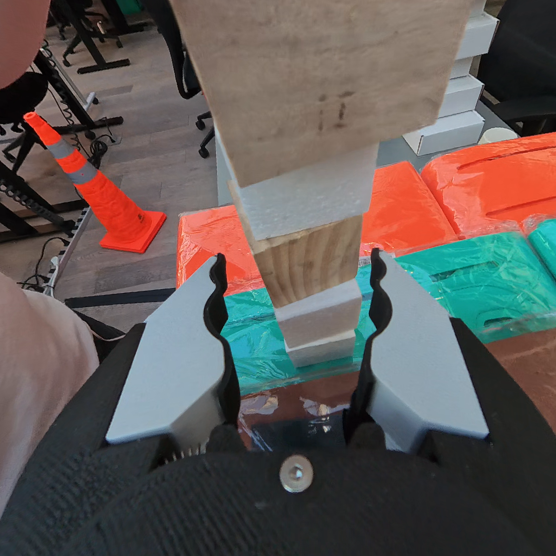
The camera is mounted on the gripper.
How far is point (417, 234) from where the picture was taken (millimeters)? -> 331 mm
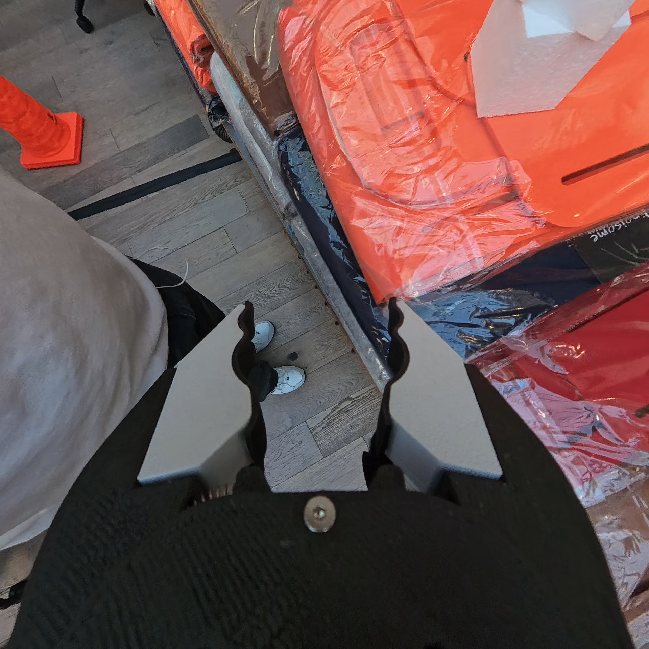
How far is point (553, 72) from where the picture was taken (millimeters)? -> 154 mm
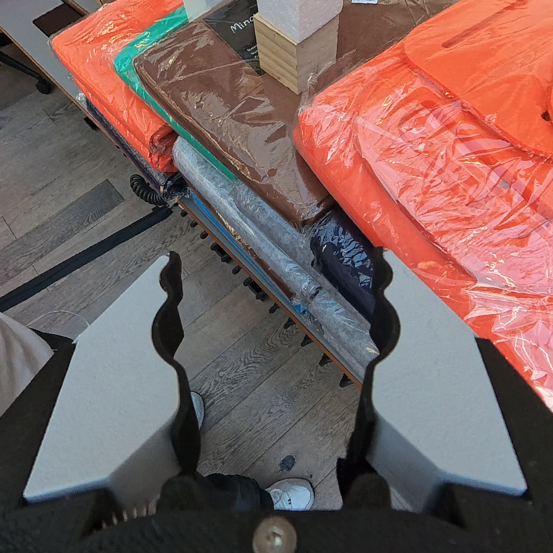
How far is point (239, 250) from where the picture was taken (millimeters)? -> 523 mm
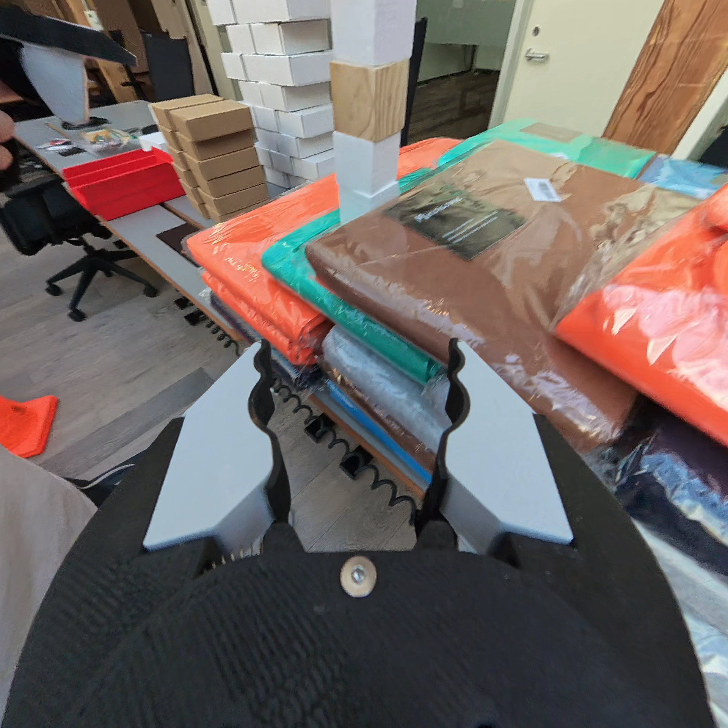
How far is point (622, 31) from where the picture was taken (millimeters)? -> 1608 mm
